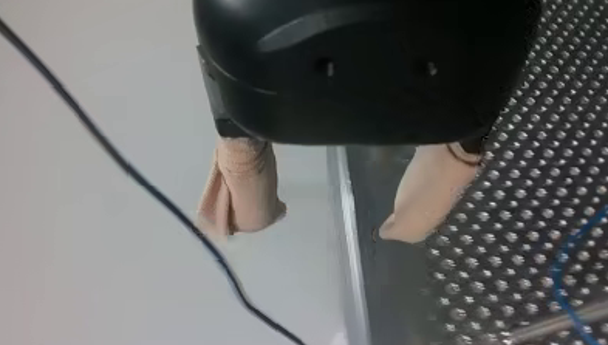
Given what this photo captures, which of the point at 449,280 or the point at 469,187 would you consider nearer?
the point at 449,280

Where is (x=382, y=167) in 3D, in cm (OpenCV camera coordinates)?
(7.0, -0.4, 41.4)

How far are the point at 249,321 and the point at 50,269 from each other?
6.10 inches

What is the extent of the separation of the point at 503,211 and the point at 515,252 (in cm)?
3.8

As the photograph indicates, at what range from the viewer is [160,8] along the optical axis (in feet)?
1.621

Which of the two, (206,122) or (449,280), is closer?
(449,280)

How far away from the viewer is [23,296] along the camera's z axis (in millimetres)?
345

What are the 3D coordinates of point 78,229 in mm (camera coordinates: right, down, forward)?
(-175, 45, 369)

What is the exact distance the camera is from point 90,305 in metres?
0.344

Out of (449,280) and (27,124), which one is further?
(27,124)

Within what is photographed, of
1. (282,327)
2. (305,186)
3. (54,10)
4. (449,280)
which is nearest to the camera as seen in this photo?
(282,327)

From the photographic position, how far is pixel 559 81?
1.582 ft

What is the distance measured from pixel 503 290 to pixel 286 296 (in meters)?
0.174

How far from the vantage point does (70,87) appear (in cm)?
43.3

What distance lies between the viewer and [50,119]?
1.358ft

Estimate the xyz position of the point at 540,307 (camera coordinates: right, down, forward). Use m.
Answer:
(0.187, 0.106, 0.366)

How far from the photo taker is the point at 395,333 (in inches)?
13.63

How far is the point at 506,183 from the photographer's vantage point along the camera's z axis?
1.378 feet

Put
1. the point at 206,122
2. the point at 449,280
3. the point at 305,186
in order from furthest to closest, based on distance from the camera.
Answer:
the point at 206,122 > the point at 305,186 > the point at 449,280

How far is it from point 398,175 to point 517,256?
11.8cm

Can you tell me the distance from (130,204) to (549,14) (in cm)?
48.4

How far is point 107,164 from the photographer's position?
0.399m

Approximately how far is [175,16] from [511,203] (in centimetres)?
37.5
